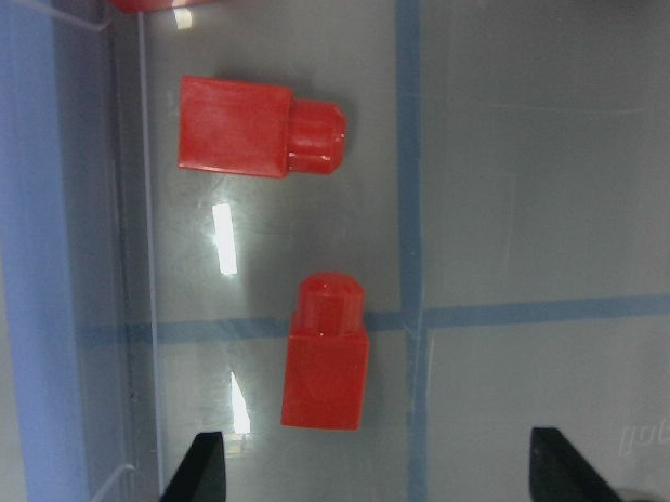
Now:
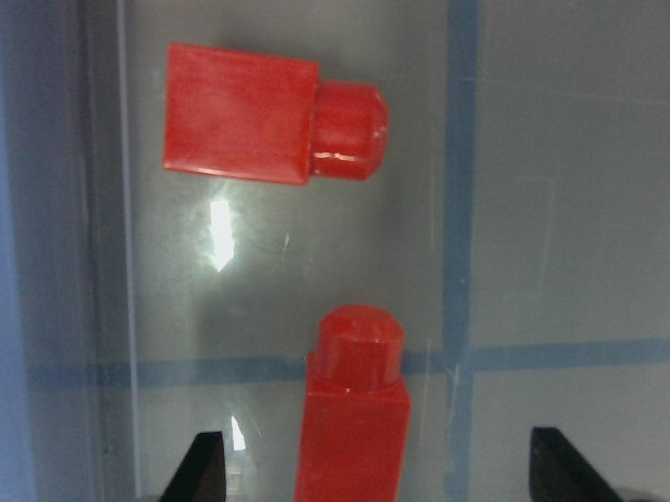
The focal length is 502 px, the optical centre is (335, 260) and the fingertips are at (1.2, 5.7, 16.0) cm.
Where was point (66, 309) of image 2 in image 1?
[102, 280]
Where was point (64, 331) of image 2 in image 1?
[101, 298]
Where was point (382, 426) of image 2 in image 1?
[346, 361]
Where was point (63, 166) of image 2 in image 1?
[99, 167]
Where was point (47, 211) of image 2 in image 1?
[88, 202]
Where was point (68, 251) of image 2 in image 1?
[103, 234]
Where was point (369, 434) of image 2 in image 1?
[336, 367]
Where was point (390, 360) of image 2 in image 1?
[353, 311]
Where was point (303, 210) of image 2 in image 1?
[285, 199]
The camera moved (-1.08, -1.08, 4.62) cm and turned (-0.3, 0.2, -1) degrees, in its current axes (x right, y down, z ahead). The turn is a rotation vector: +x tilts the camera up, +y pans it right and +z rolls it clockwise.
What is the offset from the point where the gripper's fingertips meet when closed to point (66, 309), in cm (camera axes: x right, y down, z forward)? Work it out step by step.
Match in image 1: (102, 280)
Lens distortion: small
Without the rotation = (102, 280) rotated by (0.3, -0.2, 1) degrees = (100, 273)
Parallax in y = 273 - 309 = -36 px
Pixels from centre = 273 - 260 = 13 px
Depth = (focal length × move down - pixels from centre × move ahead) / parallax = (502 × (-1.08) - 13 × 4.62) / (-36) = (-542.16 - 60.06) / (-36) = -602.22 / (-36) = 16.7 cm
Right of the camera = (x - centre x) × depth / focal length = (66 - 335) × 16.7 / 502 = -8.9 cm
Down from the camera = (y - centre y) × depth / focal length = (309 - 260) × 16.7 / 502 = 1.6 cm
From the fingertips = (right, down, depth) - fingertips = (-8.9, 1.6, 16.7) - (1.2, 5.7, 16.0) = (-10.1, -4.1, 0.7) cm
Between the fingers? no
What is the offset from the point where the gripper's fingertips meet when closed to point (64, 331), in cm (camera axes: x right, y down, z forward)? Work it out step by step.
Match in image 1: (101, 298)
Lens distortion: small
Without the rotation = (101, 298) rotated by (0.3, -0.2, 1) degrees = (98, 291)
Parallax in y = 291 - 331 = -40 px
Pixels from centre = 291 - 260 = 31 px
Depth = (focal length × move down - pixels from centre × move ahead) / parallax = (502 × (-1.08) - 31 × 4.62) / (-40) = (-542.16 - 143.22) / (-40) = -685.38 / (-40) = 17.1 cm
Right of the camera = (x - centre x) × depth / focal length = (64 - 335) × 17.1 / 502 = -9.2 cm
Down from the camera = (y - centre y) × depth / focal length = (331 - 260) × 17.1 / 502 = 2.4 cm
From the fingertips = (right, down, depth) - fingertips = (-9.2, 2.4, 17.1) - (1.2, 5.7, 16.0) = (-10.4, -3.3, 1.1) cm
Between the fingers? no
